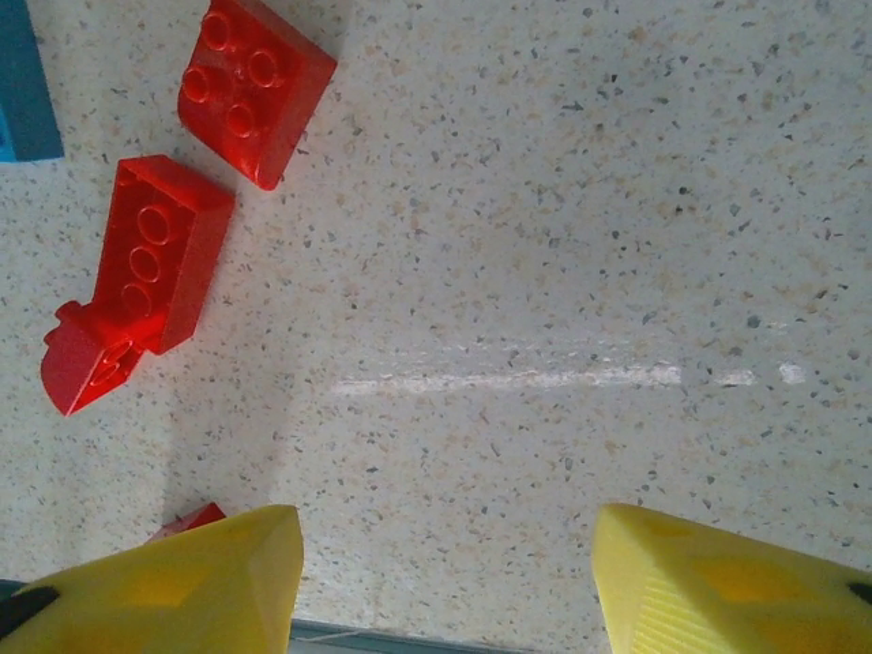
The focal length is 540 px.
- to point at the red lego at <255, 78> how must the gripper move in left right and up down
Tell me briefly.
- Adjust 0.051 m to the left and 0.071 m up.
- Test item: indicate whether the light blue lego at <29, 128> is located left or right of the gripper. Tell me briefly.
- Hmm, left.
- Teleop question: on the wrist feed, do I drive up or down to aim at the light blue lego at <29, 128>? Tell me briefly.
- In the picture, up.
- find the forward offset of the light blue lego at <29, 128> from the fingertips along the tool axis
Tell me briefly.
- Approximately 0.131 m.
- Distance of the red lego at <255, 78> from the lens? Tell me briefly.
- 0.143 m from the camera.
